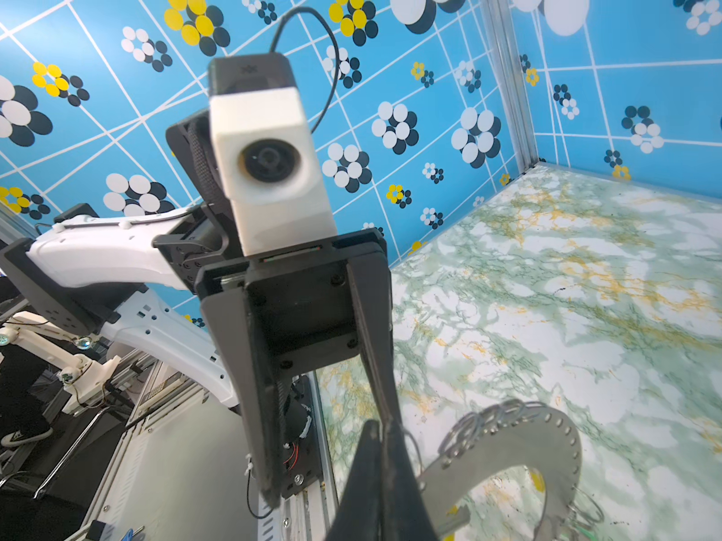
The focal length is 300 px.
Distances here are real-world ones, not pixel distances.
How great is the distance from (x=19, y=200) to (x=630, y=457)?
1.00m

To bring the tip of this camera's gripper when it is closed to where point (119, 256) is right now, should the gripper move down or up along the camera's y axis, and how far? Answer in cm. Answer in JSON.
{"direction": "up", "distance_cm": 6.2}

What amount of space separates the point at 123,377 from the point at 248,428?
4.370 ft

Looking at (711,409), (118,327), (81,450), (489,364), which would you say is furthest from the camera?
(81,450)

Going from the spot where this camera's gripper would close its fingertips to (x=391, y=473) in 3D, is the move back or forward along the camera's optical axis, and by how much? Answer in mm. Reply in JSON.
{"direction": "back", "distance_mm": 24}

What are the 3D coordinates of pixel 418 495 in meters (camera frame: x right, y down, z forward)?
(0.013, 0.045, 0.066)

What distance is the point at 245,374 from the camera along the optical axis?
12.7 centimetres

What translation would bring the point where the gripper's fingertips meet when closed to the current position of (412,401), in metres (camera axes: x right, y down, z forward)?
(0.080, 0.146, 0.390)

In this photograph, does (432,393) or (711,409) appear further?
(432,393)

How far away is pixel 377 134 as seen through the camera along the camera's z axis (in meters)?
0.69

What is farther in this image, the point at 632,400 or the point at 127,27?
the point at 127,27

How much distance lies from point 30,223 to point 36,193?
0.06 metres

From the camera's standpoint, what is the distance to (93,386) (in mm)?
1102

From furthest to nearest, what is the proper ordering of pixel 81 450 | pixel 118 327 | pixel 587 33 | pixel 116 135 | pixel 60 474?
1. pixel 81 450
2. pixel 60 474
3. pixel 116 135
4. pixel 587 33
5. pixel 118 327

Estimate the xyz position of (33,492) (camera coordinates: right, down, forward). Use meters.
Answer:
(-1.190, 0.752, 1.200)

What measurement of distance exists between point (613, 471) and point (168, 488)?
2.476 ft

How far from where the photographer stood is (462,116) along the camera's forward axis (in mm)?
725

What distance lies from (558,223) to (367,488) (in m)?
0.66

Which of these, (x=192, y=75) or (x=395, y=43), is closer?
(x=192, y=75)

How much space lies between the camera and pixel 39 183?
58.7 centimetres

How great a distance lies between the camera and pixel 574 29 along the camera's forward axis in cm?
52.6

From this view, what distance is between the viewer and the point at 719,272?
370 millimetres

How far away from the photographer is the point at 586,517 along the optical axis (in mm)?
295

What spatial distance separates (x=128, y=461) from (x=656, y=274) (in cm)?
112.4

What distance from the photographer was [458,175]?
786 millimetres

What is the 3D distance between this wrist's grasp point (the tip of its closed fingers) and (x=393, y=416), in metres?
0.02

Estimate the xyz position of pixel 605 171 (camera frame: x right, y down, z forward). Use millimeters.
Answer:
(527, -200, 621)
